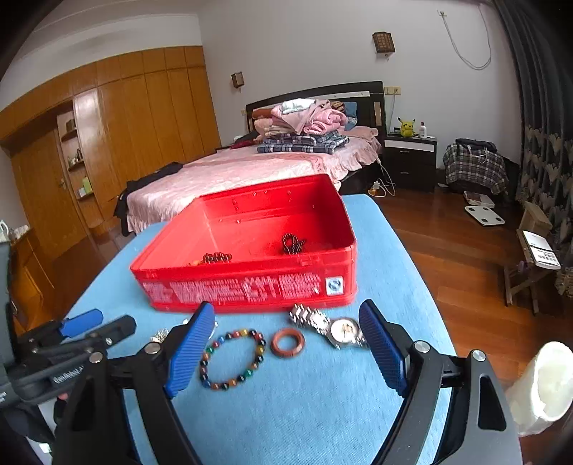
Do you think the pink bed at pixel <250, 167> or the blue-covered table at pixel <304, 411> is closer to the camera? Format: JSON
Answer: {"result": "blue-covered table"}
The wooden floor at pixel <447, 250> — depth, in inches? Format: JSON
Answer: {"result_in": 38.3}
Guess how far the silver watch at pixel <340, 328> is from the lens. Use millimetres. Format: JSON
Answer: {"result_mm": 177}
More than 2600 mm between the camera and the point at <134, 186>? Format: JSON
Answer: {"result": false}
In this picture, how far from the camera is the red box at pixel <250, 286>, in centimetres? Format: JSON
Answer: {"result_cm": 19.4}
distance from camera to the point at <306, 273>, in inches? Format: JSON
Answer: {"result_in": 7.2}
